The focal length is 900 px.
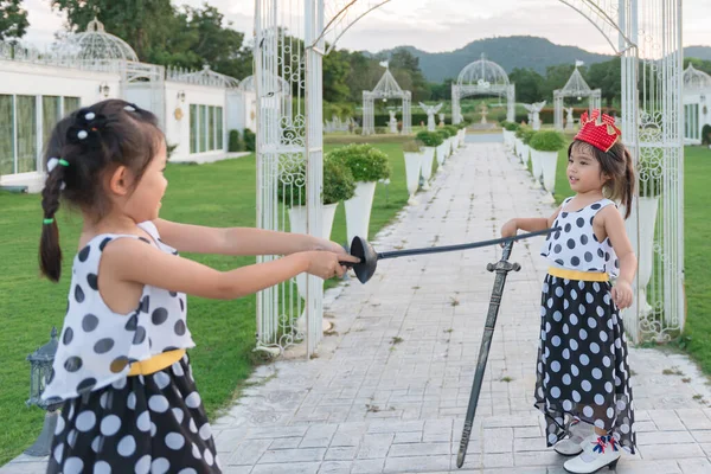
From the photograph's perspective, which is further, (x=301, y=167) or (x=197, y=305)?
(x=197, y=305)

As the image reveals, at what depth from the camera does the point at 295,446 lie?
12.7ft

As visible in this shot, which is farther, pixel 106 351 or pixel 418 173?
pixel 418 173

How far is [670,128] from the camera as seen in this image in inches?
227

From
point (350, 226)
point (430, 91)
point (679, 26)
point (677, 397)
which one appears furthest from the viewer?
point (430, 91)

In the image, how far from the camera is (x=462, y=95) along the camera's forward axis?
5472cm

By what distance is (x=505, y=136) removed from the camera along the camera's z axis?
37.7m

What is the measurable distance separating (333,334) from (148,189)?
14.2 ft

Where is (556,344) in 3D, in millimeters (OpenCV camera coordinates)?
(780, 417, 3482)

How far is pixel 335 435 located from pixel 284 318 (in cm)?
187

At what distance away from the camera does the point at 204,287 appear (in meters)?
2.01

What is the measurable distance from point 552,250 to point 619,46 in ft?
9.93

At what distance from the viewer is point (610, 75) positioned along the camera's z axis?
60469 millimetres

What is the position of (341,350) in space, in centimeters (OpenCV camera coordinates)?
(-9, 74, 586)

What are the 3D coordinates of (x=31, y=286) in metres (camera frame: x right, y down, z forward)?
(-2.99, 0.45, 8.27)

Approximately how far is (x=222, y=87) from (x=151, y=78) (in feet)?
22.3

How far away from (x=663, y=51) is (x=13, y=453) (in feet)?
14.8

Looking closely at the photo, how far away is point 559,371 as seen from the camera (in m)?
3.47

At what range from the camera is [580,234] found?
3.43 metres

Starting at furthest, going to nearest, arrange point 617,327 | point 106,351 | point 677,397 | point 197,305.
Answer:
point 197,305 > point 677,397 > point 617,327 > point 106,351

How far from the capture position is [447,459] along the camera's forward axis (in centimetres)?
362

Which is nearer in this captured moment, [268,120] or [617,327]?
[617,327]

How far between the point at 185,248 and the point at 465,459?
1696 millimetres
